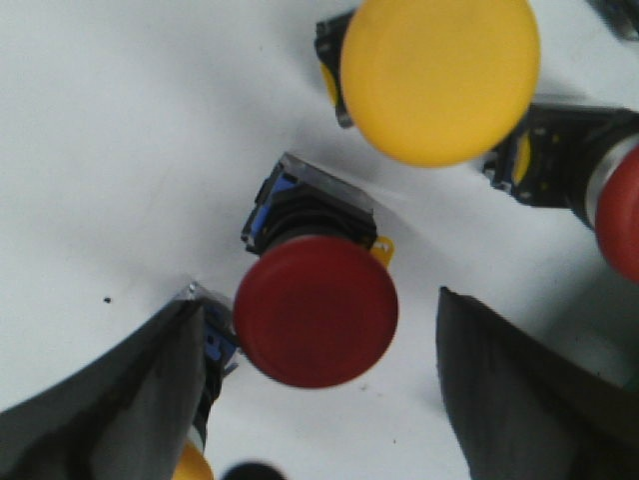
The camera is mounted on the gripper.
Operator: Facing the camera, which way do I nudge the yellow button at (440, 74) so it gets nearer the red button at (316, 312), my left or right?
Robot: Right
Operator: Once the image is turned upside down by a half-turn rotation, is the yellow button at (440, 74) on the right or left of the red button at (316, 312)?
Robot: Left
